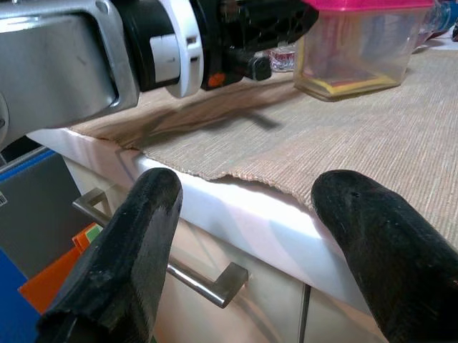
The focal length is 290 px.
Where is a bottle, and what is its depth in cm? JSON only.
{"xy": [441, 17], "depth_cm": 32.3}
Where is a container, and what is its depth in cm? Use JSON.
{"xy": [356, 49], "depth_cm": 20.6}
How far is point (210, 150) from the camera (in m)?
0.191
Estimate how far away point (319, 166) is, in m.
0.159
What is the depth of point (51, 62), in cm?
12.4
